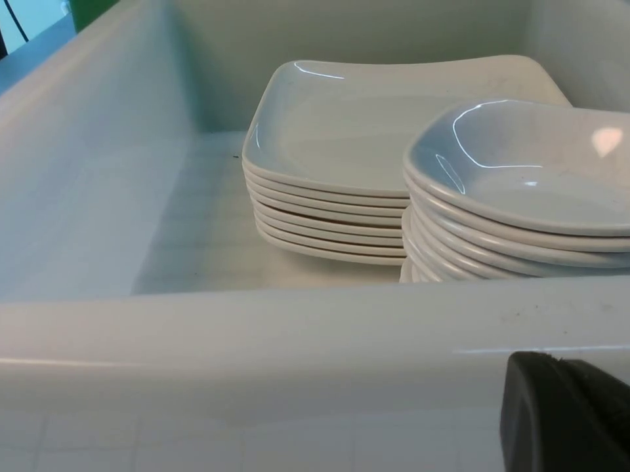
Length of the straight line joining point (142, 307) and point (196, 137) in cm? Answer: 46.3 centimeters
Length of the straight line joining point (311, 345) and point (57, 378) in cm? Answer: 6.1 centimeters
Length of the straight line joining point (340, 429) and point (125, 202) in cm? Answer: 29.3 centimeters
Compared with point (196, 137), is point (197, 344) farther from the camera? Answer: nope
Estimate how far from the lens point (311, 345) is. Answer in cm. Answer: 14.2 centimeters
